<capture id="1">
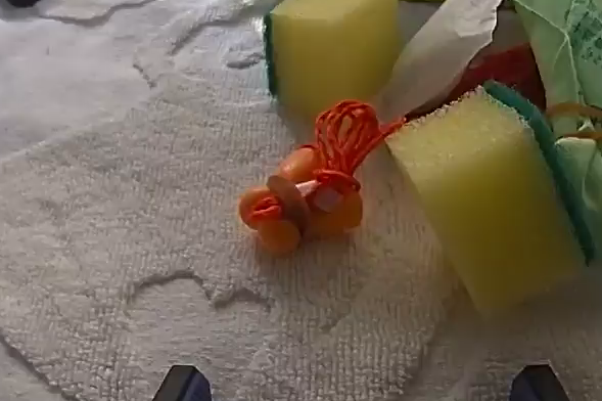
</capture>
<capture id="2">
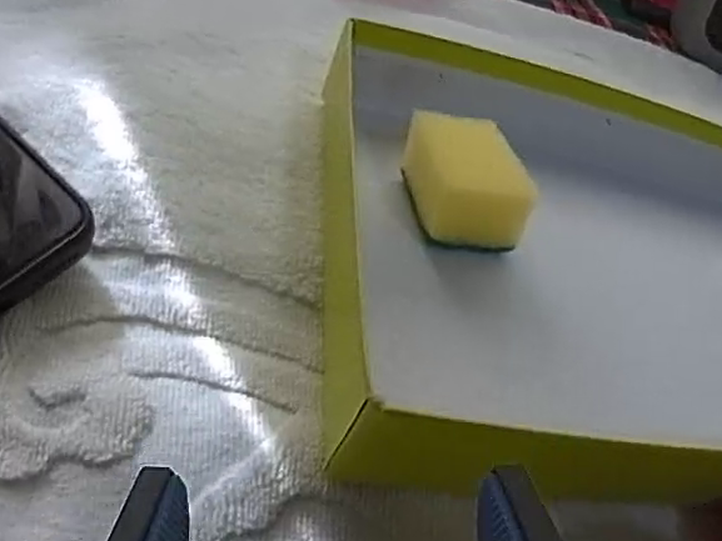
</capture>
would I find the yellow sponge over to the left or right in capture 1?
right
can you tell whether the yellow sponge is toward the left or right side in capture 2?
right
